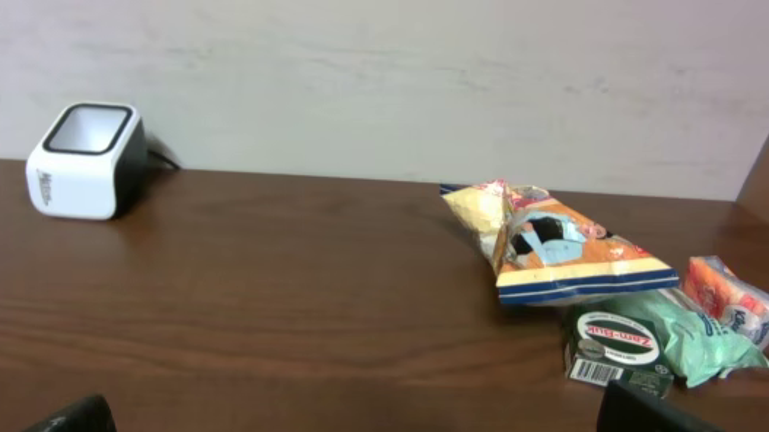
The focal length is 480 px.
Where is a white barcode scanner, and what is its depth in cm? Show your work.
Position in the image: (86, 161)
Edges: (30, 157), (146, 164)
Size in pixels = √((146 - 30)² + (164 - 157)²) = 116 px
True size ≈ 11.5 cm
Distance from the camera = focal length · true size / size in pixels = 480 · 11.5 / 116 = 47.6 cm
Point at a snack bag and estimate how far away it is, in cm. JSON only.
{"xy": [749, 311], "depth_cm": 34.8}
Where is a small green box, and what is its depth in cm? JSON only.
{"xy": [612, 348], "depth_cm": 33.6}
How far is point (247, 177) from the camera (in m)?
0.589
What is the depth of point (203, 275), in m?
0.412
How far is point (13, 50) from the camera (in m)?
0.520
